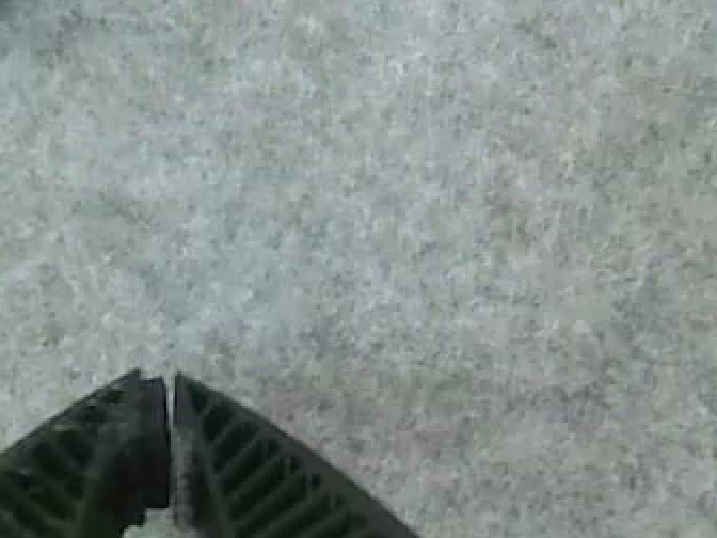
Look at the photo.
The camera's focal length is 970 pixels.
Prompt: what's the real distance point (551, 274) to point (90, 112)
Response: around 7.5 centimetres

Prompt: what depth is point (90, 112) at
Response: around 13.9 centimetres

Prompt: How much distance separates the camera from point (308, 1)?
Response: around 14.9 centimetres

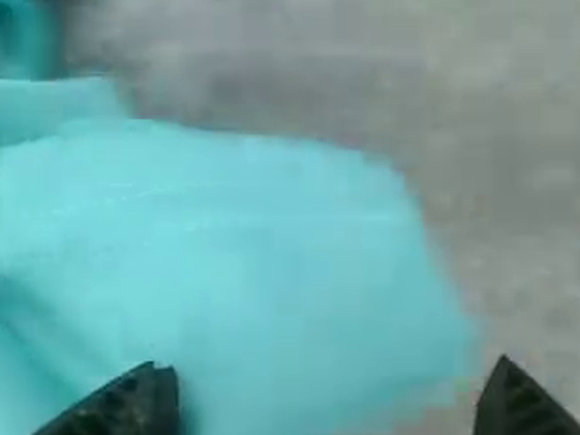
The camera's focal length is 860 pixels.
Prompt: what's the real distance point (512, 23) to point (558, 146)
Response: around 3.1 centimetres

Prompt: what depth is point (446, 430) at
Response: around 22.1 centimetres

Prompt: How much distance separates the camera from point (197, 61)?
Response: around 17.8 centimetres

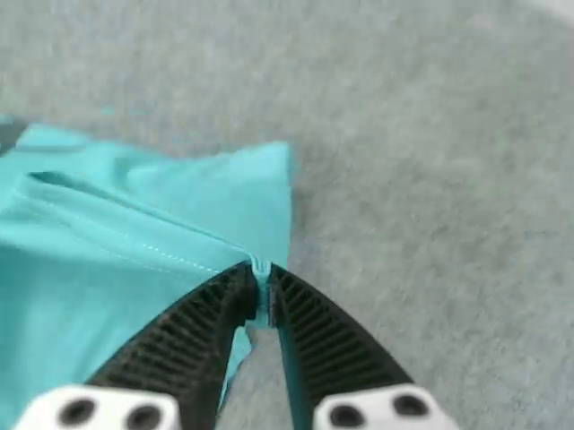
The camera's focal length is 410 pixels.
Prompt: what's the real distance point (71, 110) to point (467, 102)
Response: around 26.8 centimetres

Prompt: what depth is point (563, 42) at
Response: around 30.8 centimetres

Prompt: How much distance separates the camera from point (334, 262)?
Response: around 28.1 centimetres

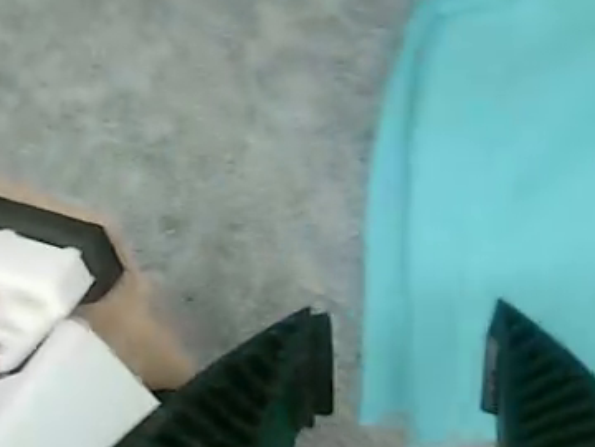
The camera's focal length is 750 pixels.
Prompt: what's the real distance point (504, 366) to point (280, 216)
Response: around 7.2 centimetres

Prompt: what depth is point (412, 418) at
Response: around 19.4 centimetres

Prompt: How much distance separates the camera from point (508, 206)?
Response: around 15.9 centimetres

